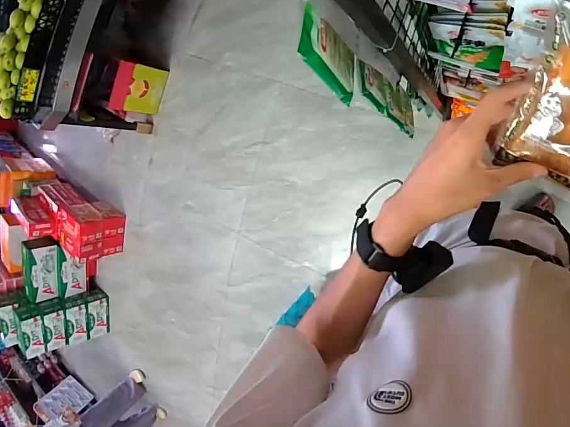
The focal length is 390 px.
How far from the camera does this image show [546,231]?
1.455 feet

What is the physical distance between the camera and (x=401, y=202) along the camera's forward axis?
1.200ft

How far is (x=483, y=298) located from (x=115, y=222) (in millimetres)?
2524

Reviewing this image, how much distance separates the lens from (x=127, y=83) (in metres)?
2.00

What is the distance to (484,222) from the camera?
0.47 meters

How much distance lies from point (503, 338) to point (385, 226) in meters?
0.16

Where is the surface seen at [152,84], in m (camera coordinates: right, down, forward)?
(-0.855, -0.729, 2.183)

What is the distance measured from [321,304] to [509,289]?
0.692ft

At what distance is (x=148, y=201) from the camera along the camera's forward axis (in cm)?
235.6

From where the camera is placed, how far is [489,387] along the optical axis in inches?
8.78

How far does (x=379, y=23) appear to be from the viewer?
48.9cm

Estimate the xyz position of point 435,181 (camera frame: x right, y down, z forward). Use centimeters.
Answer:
(13.5, -2.8, 32.8)

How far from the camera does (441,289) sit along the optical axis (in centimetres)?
37.9

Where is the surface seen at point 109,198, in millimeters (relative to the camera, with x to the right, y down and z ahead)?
(-1248, -72, 2502)

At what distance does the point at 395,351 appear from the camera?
1.029 ft
